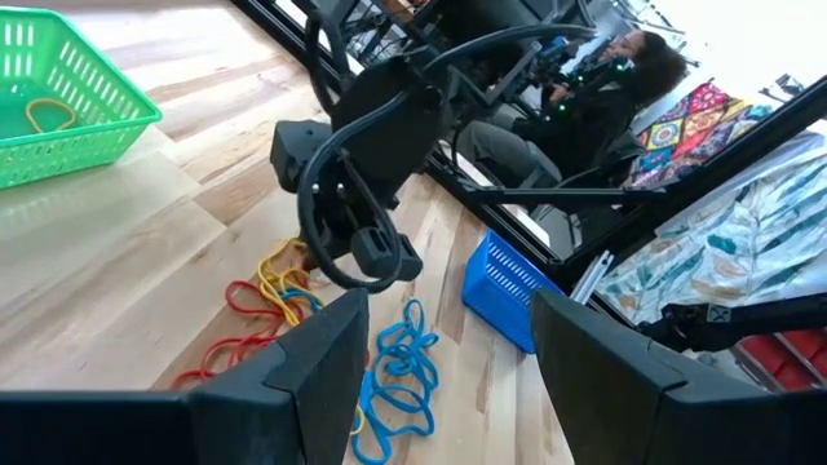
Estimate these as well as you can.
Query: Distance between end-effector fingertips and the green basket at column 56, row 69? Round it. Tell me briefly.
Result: 39 cm in a straight line.
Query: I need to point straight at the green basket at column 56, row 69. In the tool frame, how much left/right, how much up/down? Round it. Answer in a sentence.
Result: Shift 29 cm to the left and 7 cm up.
